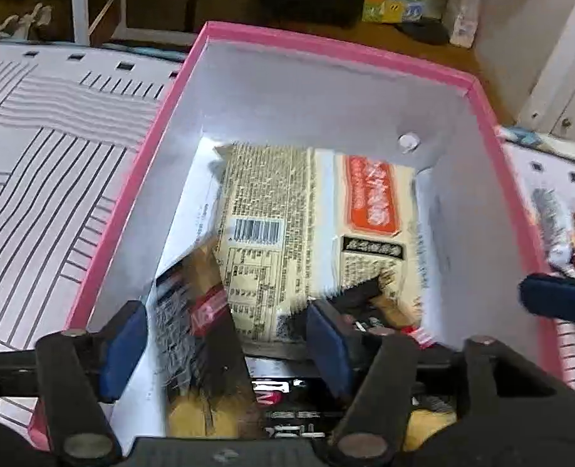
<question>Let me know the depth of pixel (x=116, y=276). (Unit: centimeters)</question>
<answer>19.4 cm</answer>
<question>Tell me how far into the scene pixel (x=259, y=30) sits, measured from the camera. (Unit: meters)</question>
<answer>0.307 m</answer>
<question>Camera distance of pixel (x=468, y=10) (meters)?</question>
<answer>1.522 m</answer>
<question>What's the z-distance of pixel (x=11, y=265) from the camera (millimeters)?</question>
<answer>259 mm</answer>
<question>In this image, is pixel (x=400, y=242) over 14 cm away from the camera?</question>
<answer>yes</answer>
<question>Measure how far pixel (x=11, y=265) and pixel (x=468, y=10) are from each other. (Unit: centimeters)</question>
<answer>175.1 cm</answer>
